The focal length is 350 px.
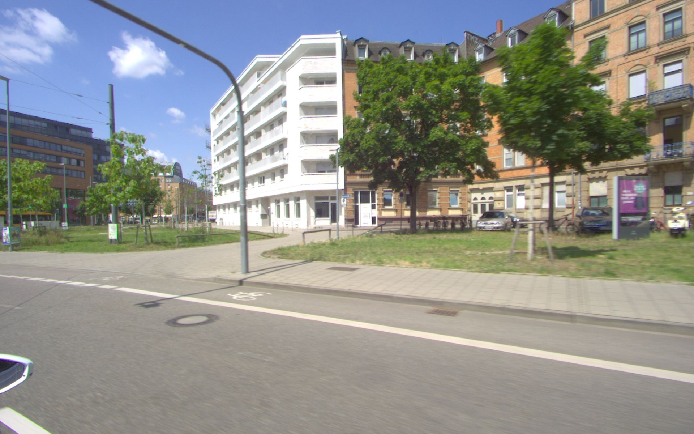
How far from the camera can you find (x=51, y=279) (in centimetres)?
1026

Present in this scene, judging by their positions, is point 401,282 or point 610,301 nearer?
point 610,301

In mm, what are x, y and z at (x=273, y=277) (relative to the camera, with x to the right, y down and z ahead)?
(-1885, 1319, 9104)

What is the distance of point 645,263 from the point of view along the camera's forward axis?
9133 millimetres

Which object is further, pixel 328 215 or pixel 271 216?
pixel 271 216

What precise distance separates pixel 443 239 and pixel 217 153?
5536 centimetres

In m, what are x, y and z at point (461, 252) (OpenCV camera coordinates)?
(4.09, 1.01, 12.74)

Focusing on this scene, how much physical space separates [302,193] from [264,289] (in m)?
29.8

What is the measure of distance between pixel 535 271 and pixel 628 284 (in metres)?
1.82

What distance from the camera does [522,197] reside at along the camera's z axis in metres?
33.2

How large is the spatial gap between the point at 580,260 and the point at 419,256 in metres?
4.63

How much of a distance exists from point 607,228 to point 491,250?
6.83 m

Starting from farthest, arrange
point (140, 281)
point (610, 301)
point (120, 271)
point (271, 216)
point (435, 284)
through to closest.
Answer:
point (271, 216), point (120, 271), point (140, 281), point (435, 284), point (610, 301)

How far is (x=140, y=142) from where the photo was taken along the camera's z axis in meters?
18.9

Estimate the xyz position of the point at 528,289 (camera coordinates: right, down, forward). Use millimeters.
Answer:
(3563, 1250, 6978)

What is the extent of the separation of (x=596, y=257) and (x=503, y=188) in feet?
83.2

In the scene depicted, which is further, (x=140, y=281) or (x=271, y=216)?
(x=271, y=216)

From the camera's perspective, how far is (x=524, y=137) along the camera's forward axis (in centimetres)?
948

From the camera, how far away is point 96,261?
13.8 m

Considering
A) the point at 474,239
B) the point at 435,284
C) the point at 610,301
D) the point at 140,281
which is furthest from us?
the point at 474,239

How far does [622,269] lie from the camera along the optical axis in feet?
27.7

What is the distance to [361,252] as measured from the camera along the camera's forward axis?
528 inches

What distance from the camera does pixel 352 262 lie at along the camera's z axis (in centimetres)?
1081
